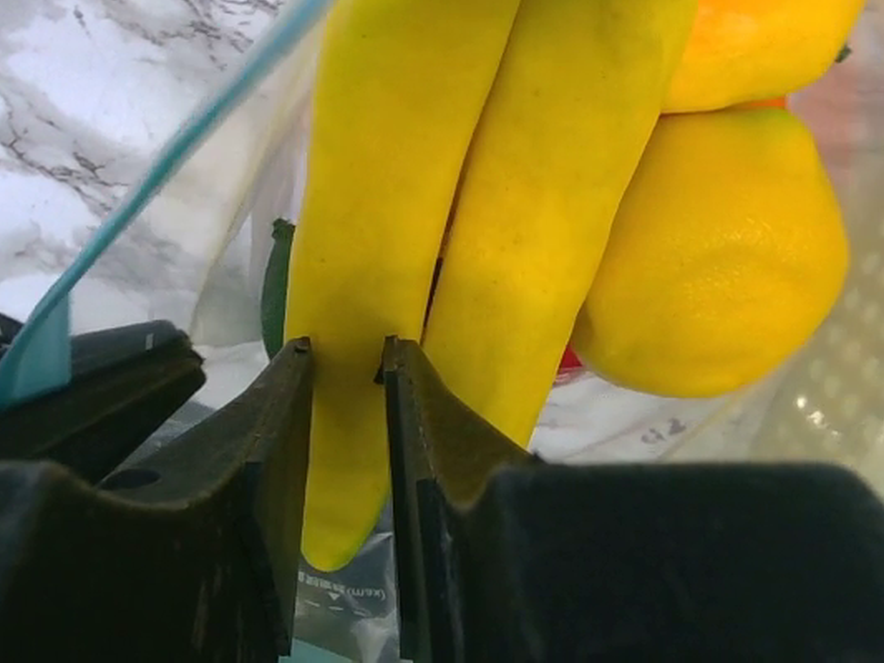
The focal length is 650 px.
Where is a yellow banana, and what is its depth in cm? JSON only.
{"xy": [599, 37], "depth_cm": 12.1}
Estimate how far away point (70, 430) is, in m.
0.091
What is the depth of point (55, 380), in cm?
9.3
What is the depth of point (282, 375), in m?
0.117
